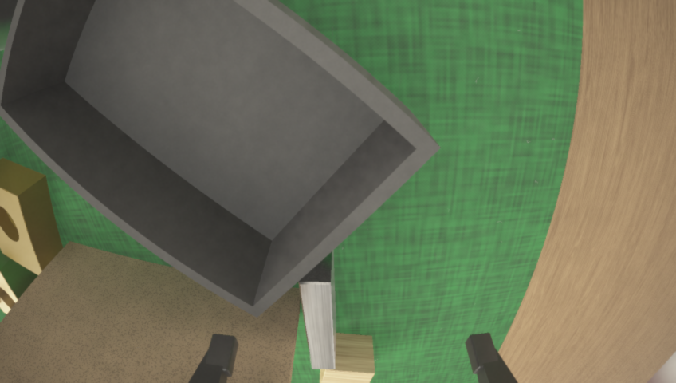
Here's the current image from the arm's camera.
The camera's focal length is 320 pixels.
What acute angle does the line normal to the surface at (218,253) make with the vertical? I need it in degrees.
Approximately 90°.
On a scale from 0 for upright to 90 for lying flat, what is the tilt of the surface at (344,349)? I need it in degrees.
Approximately 0°.
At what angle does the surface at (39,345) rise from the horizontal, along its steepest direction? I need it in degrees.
Approximately 90°.
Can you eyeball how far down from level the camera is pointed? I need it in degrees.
Approximately 62°.
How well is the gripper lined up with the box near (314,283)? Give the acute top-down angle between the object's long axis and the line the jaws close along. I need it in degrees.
Approximately 88°.
